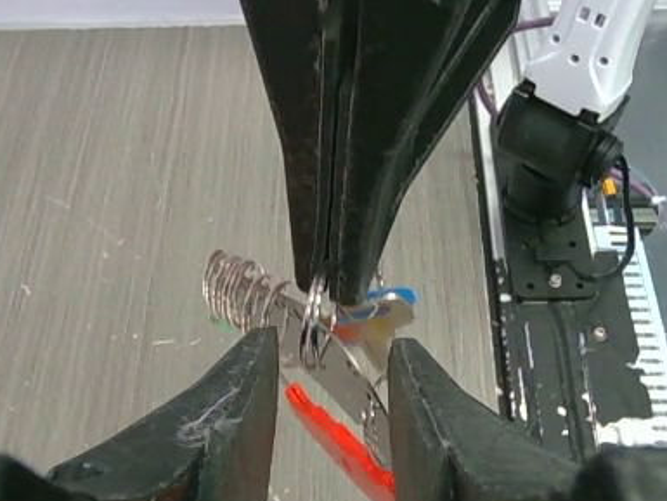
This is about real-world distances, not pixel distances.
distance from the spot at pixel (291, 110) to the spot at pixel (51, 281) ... 525 mm
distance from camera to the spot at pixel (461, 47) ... 132 mm
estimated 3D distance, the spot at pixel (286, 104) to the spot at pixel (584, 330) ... 474 mm
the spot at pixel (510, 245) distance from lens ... 575 mm
